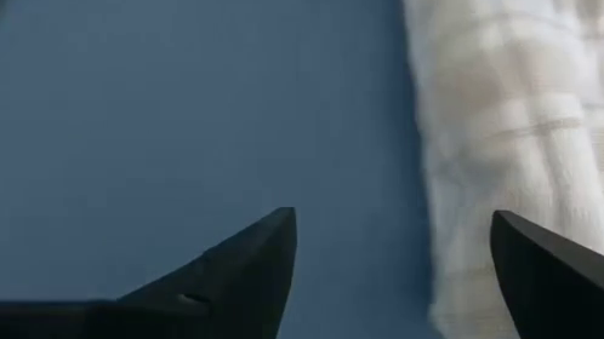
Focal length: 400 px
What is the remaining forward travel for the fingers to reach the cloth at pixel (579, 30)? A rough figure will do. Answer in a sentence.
The fingertips would draw level with the cloth after a forward move of 11 centimeters.

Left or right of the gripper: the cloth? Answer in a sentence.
Horizontally, the cloth is offset from the gripper to the right.

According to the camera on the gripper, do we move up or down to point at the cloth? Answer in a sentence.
To aim directly at the cloth, the end effector must shift, in its own camera frame, up.

